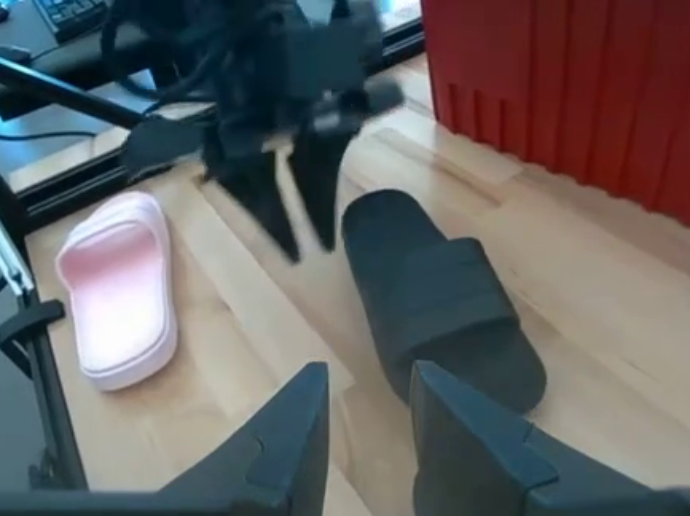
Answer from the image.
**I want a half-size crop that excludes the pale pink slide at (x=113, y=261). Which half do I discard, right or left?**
left

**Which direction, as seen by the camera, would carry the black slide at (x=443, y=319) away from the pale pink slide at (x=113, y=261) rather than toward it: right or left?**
right

